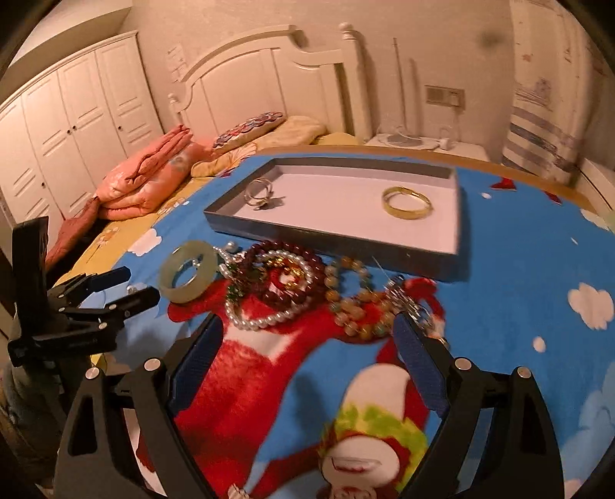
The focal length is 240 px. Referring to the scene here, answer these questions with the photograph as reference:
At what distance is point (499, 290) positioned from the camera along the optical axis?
0.500 feet

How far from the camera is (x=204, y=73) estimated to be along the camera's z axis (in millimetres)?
1102

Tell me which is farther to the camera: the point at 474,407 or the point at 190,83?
the point at 190,83

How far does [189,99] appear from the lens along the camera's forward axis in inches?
52.04

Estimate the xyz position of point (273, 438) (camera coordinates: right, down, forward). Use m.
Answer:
(-0.023, 0.116, 0.114)

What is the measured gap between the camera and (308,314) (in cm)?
18.2

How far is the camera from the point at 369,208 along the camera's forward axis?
268 mm

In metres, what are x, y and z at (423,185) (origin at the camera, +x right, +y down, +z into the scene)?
(0.155, -0.093, 0.284)

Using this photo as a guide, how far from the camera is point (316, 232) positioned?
208 mm

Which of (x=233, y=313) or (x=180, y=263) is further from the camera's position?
(x=180, y=263)

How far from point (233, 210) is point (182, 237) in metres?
0.087

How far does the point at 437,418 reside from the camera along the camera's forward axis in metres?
0.102

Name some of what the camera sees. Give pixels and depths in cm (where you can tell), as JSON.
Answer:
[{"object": "tray", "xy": [338, 238], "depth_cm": 19.9}, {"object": "ring", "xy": [261, 195]}, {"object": "bangle", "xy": [406, 202]}]

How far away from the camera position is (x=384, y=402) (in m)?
0.120

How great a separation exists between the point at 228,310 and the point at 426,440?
0.180m

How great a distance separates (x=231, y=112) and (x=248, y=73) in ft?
1.033

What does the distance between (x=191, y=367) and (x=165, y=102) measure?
2.380m

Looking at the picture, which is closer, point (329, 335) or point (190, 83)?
point (329, 335)
